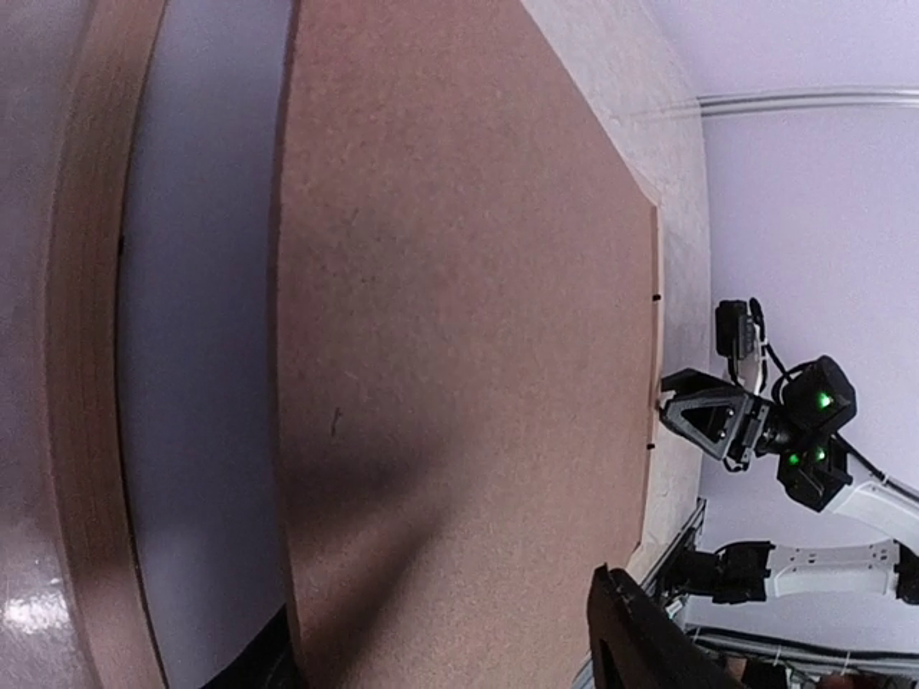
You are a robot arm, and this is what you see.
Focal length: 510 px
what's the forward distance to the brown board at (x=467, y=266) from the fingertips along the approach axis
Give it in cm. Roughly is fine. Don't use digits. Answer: Six centimetres.
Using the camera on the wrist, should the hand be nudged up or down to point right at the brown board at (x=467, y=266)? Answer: Up.
